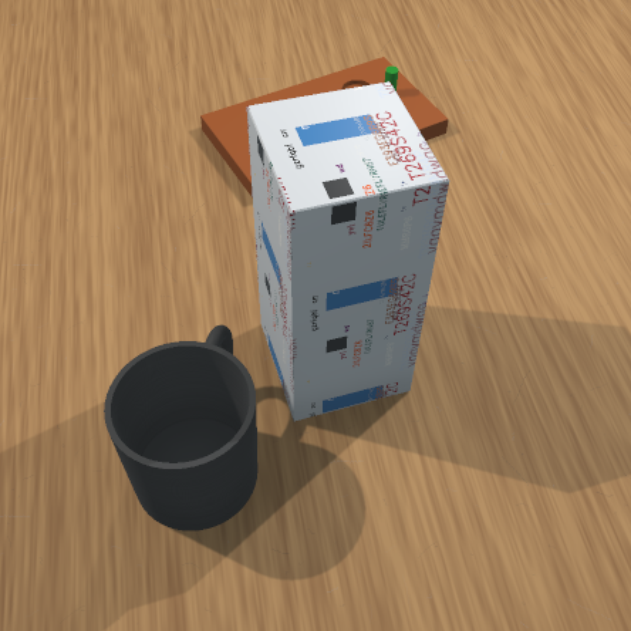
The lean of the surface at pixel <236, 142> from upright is 90°.
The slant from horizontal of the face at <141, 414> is 88°.
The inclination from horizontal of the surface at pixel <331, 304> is 90°.
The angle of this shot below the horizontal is 52°.
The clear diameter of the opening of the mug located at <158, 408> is 8.1 cm.
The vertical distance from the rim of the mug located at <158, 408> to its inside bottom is 8.2 cm.
